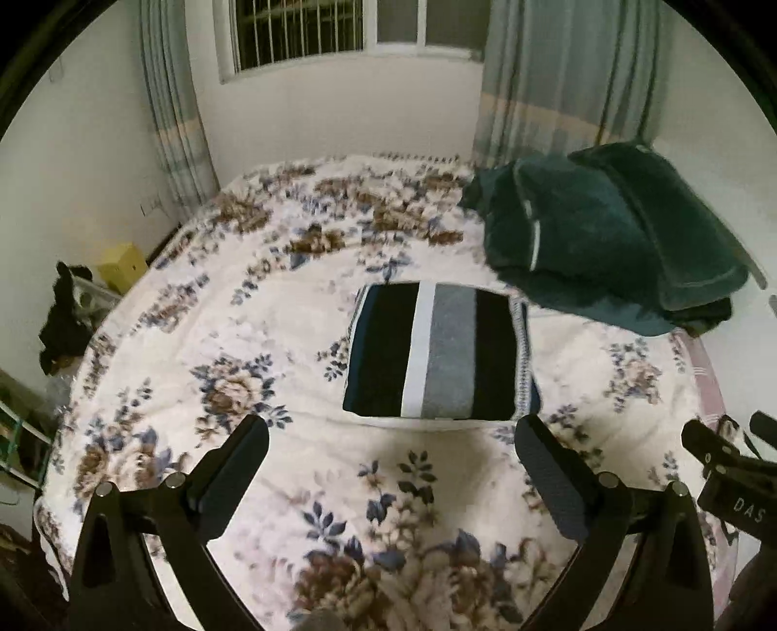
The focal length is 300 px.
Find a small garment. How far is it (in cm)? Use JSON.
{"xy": [432, 349], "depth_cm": 42.8}
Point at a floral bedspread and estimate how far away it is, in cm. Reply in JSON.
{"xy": [392, 526], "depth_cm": 34.9}
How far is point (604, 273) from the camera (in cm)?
54.1
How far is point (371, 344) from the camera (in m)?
0.44
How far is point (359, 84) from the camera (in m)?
1.19
